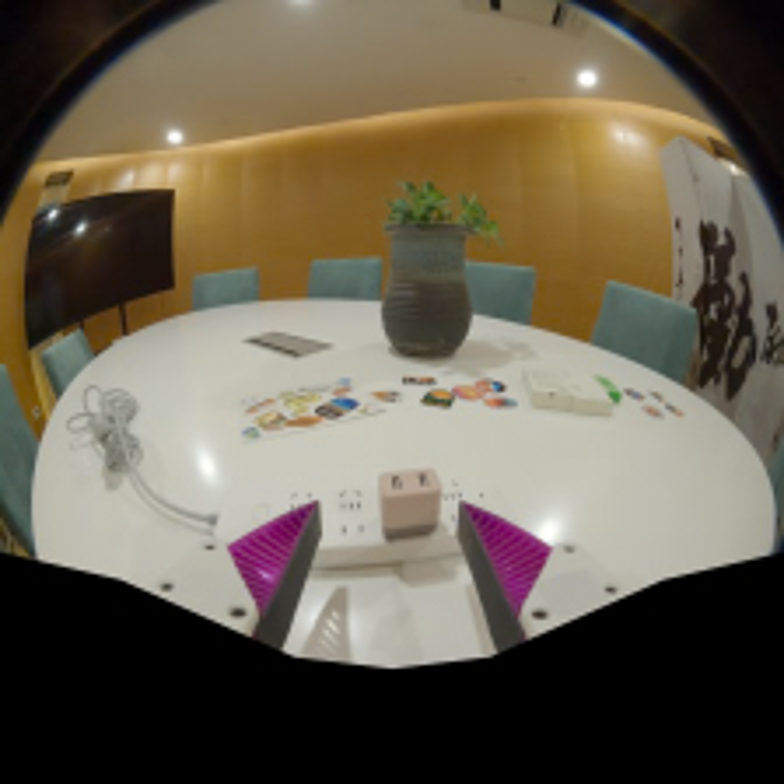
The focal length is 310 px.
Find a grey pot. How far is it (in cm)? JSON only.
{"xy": [425, 313], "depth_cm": 57.9}
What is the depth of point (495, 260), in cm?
241.4
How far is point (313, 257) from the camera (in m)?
2.936
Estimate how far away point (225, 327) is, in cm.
105.4
